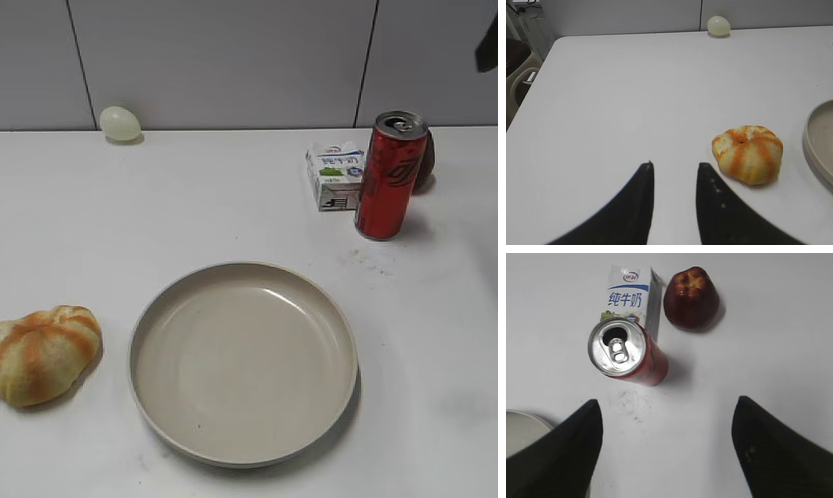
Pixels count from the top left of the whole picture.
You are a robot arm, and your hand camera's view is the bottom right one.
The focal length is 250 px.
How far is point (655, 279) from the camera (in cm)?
35.1
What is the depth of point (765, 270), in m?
0.347
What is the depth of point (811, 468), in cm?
6.6
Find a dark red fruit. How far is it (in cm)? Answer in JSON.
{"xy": [691, 298], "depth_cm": 28.6}
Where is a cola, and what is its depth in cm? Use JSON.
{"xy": [631, 355], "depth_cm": 21.7}
